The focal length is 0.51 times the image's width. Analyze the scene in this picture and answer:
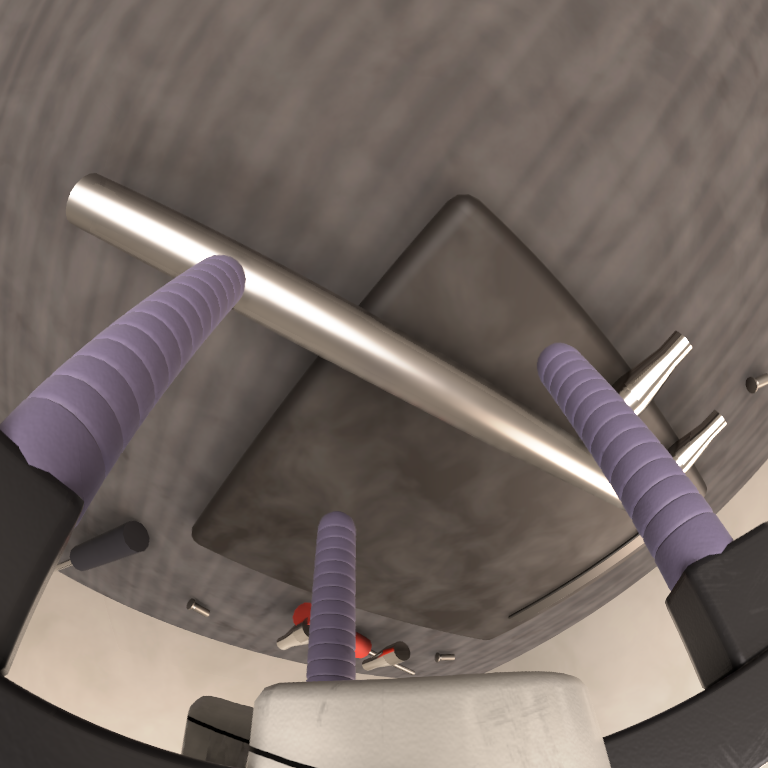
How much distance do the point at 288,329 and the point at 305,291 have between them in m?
0.02

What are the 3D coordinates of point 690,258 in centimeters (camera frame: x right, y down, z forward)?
(19.9, -8.1, 19.1)

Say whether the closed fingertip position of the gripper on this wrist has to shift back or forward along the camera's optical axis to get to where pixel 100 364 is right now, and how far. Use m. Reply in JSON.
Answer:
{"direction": "back", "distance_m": 0.093}

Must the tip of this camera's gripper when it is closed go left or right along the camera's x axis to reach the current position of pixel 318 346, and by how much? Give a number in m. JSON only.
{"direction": "left", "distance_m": 0.024}

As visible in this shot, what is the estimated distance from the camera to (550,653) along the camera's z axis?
168.8 cm

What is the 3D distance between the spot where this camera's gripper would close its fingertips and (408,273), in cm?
6.8

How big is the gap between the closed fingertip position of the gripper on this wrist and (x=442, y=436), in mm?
95

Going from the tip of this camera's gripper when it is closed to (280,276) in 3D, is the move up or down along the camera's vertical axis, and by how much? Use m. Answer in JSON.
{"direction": "up", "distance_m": 0.050}

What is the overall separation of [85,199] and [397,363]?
0.16m

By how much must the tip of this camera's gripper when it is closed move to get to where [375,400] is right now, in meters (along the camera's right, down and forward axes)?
(-0.001, 0.004, 0.069)

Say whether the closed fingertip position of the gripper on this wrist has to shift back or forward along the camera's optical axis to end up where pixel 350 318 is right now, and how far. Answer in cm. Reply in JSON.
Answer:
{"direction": "forward", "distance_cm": 2.1}

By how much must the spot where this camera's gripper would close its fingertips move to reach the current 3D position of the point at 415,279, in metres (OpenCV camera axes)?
(0.018, -0.053, 0.036)

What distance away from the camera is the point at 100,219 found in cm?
13.2

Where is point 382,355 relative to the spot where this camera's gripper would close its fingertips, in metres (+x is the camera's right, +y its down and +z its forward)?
(0.003, -0.017, 0.024)

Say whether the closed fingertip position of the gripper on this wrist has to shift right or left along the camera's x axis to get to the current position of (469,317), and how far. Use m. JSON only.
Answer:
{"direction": "right", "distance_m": 0.045}

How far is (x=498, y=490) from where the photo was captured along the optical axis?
9.93 inches

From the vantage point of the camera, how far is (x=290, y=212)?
177mm

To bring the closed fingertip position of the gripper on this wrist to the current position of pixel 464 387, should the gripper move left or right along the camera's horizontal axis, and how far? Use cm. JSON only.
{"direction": "right", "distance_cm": 4.0}

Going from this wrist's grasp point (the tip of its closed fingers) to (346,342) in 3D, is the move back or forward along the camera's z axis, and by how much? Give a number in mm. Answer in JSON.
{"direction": "forward", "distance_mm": 21}

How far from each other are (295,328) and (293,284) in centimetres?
1.8
